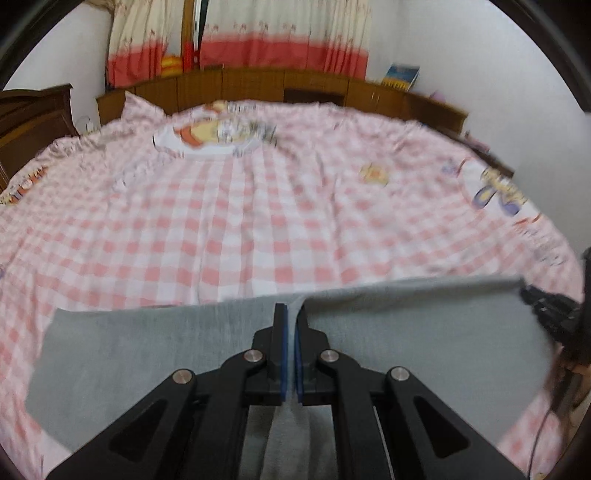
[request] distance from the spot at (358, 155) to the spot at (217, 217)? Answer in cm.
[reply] 28.4cm
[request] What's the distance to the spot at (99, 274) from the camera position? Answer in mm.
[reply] 186mm
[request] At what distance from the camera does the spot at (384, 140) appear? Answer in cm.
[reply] 48.4cm
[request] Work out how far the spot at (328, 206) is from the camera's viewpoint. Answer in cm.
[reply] 28.2cm
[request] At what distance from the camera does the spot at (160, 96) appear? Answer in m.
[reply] 1.311m
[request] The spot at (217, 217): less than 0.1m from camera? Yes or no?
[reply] no
